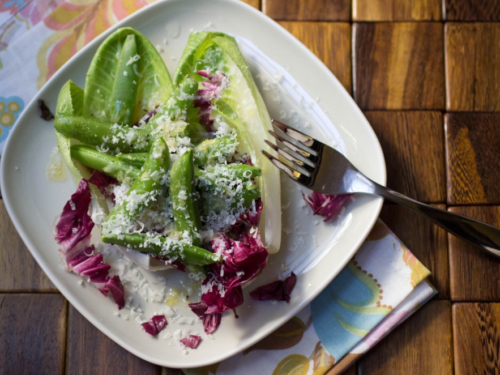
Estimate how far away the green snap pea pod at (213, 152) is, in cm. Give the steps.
Edges: (193, 155), (238, 144)
Physical size ≈ 3.0 cm
Size in pixels = √((238 - 193)² + (155 - 144)²) = 46 px
Focal length ≈ 910 px
Distance from the camera = focal length · physical size / size in pixels = 910 · 3.0 / 46 = 59.3 cm
